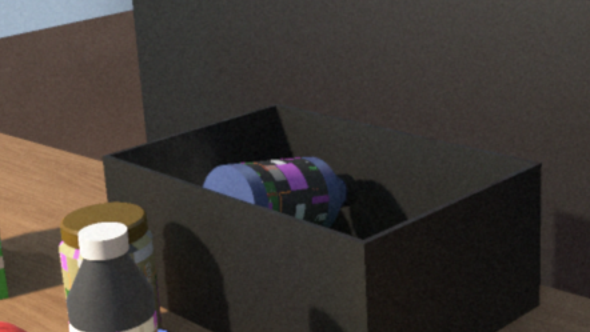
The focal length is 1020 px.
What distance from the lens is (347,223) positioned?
957 millimetres

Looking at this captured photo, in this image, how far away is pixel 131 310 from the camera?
2.091ft

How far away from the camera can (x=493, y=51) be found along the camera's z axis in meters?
1.215

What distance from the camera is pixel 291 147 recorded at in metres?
0.987

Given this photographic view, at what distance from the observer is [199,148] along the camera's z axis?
3.057ft

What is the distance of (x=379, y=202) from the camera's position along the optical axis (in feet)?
3.011

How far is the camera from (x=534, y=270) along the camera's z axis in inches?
31.71

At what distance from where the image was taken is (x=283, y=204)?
2.699 feet

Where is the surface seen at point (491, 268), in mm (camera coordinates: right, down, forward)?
(146, 76, 763)

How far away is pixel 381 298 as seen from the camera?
678mm
